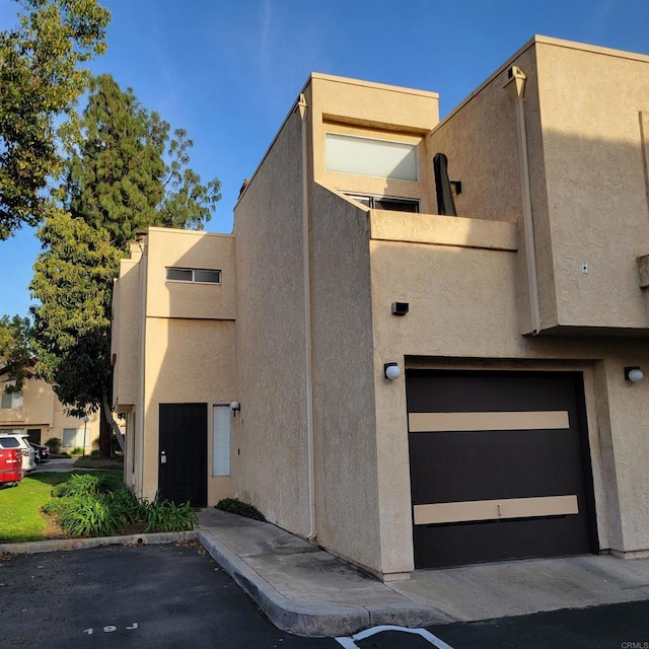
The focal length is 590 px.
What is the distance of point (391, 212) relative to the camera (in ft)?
24.2

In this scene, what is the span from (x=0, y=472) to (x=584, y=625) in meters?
16.9

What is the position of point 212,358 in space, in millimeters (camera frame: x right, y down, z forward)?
(-2785, 844, 14625)

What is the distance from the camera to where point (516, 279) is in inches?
299

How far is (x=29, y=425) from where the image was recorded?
147 ft

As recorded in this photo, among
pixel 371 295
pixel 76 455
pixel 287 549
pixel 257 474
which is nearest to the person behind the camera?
pixel 371 295

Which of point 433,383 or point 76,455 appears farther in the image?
point 76,455

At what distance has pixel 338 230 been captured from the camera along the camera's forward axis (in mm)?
8266

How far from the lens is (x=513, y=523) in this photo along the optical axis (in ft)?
24.9

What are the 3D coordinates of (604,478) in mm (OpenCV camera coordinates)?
(3699, 2027, 7762)

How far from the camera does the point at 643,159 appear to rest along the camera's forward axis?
756 cm

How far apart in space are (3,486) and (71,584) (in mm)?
13108

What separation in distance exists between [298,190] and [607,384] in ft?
18.5

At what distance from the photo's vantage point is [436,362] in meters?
7.45

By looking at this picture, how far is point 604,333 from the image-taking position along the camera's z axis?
7.43m

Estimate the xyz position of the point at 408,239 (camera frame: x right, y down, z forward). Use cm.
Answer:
(103, -105, 728)

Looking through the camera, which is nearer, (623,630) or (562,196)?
(623,630)

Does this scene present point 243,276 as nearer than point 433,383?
No

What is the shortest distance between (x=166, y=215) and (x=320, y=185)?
20125 millimetres

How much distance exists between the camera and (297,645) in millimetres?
5074

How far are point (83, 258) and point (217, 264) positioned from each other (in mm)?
10319

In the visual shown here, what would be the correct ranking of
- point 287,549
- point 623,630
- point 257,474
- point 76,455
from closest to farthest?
point 623,630
point 287,549
point 257,474
point 76,455

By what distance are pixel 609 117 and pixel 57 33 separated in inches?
373
